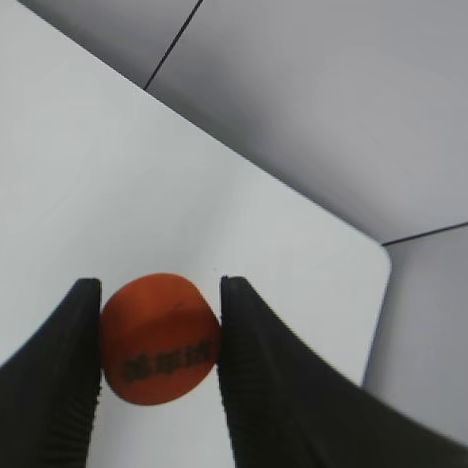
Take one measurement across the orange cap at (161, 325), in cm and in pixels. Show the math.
True size ≈ 3.0 cm
Opposite edges: (161, 273), (161, 404)
Size in pixels = 404 - 273 = 131 px
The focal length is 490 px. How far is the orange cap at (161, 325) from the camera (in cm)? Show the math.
Distance = focal length × true size / size in pixels = 490 × 3.0 / 131 = 11.2 cm
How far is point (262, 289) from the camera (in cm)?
55.0
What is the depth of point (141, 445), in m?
0.470
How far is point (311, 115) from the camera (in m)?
0.624
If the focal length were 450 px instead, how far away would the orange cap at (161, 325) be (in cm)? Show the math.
Distance = focal length × true size / size in pixels = 450 × 3.0 / 131 = 10.3 cm
